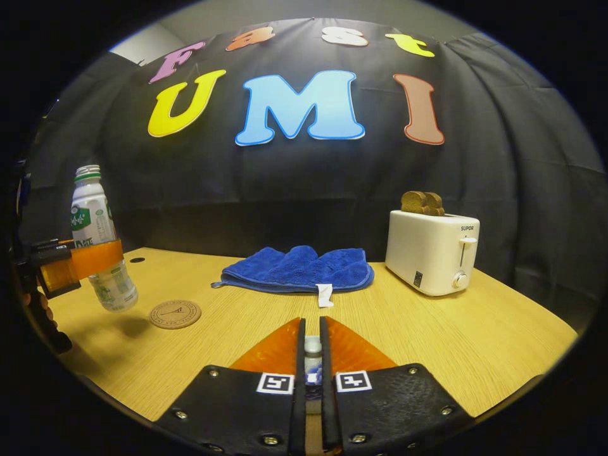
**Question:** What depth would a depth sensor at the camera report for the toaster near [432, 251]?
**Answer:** About 25.4 cm

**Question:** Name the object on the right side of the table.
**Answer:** It is a white toaster with bread in it.

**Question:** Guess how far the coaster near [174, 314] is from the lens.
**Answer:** About 20.7 cm

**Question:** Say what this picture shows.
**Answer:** A wrist or hand-held camera looks over a gripper at a wooden table with a bottle, a round coaster, a blue cloth and a white toaster, in front of a black curtain with colorful letters.

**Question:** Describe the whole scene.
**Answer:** A light wooden table stands in front of a black curtain decorated with colorful letters spelling "Fast UMI". On the table are a round brown coaster, a folded blue cloth and a white toaster with bread sticking out, while a second gripper with orange fingers holds a bottle at the left. The camera's own gripper, black with orange fingers and printed markers, is at the bottom.

